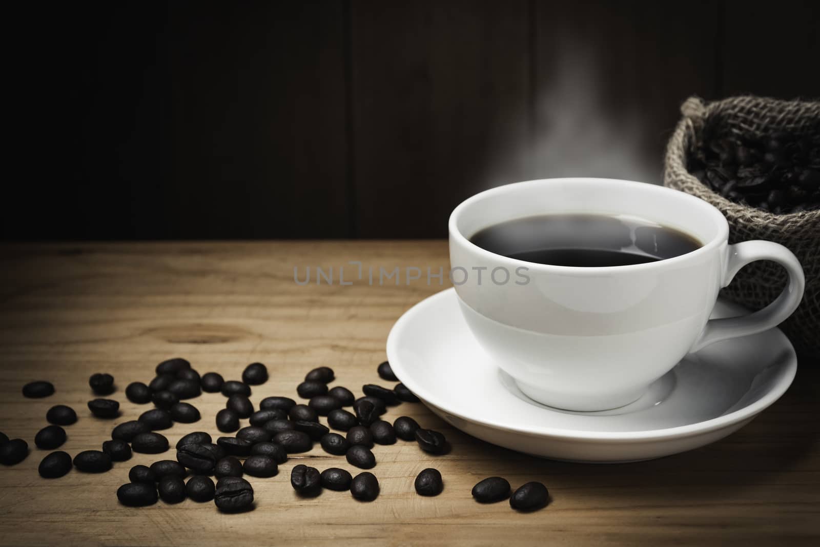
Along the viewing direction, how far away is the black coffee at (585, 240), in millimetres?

468

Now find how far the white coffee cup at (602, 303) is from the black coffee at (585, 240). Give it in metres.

0.067

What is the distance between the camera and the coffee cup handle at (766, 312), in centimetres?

44.3

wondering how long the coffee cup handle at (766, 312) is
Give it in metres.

0.049

